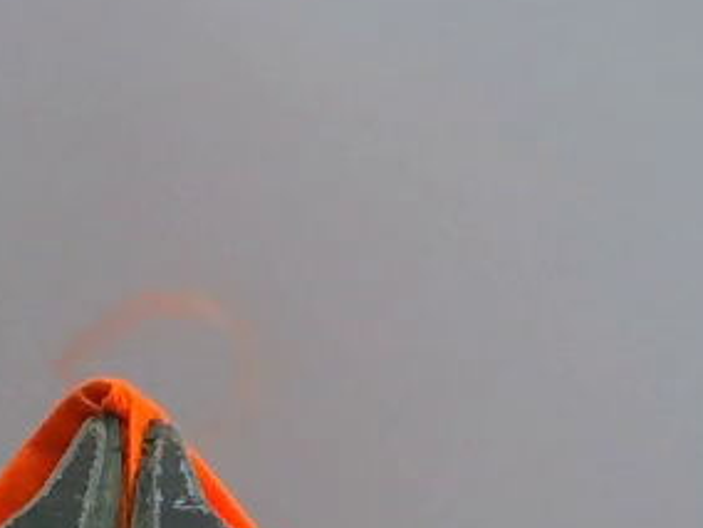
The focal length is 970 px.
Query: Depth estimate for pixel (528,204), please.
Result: It's roughly 628 millimeters from the lens.
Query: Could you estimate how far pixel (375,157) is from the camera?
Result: I'd estimate 595 millimeters.
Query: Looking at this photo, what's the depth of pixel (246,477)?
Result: About 667 millimeters from the camera.
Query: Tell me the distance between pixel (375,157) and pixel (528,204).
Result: Estimated: 103 millimeters.
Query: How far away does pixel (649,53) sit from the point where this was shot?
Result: It's 605 millimeters away.
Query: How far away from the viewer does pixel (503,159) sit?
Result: About 613 millimeters from the camera.
